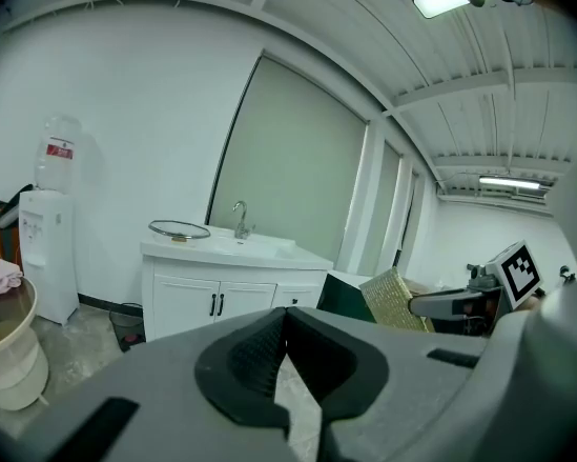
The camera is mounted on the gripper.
Q: What distance separates the spot at (415, 232) from the spot at (343, 178) (feet)? No need to be exact. Answer in JSON.
A: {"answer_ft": 8}
Q: What distance separates the spot at (275, 127) from the spot at (341, 237) (feet)? No need to be exact. Answer in JSON.
A: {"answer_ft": 5}
Q: What distance separates the spot at (315, 155) from the spot at (392, 108) (feet)? No need to be exact. Answer in JSON.
A: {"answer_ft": 4}
